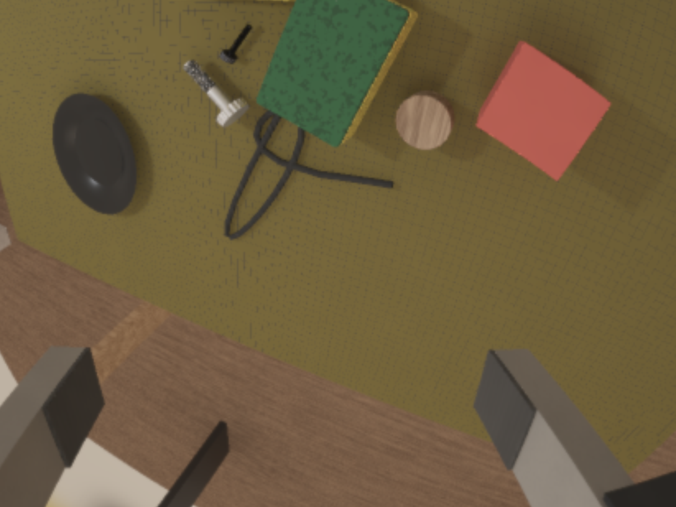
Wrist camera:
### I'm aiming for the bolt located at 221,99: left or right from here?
Easy: left.

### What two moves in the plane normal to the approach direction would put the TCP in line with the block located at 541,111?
Move 13.7 cm to the right and 6.8 cm up.

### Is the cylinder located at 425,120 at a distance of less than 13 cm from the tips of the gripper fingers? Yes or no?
no

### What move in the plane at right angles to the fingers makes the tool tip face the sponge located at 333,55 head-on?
Correction is 2.8 cm to the right and 9.7 cm up.

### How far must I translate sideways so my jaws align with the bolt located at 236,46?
4.3 cm to the left, roughly.

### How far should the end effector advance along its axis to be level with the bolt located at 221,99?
Close to 28.1 cm.

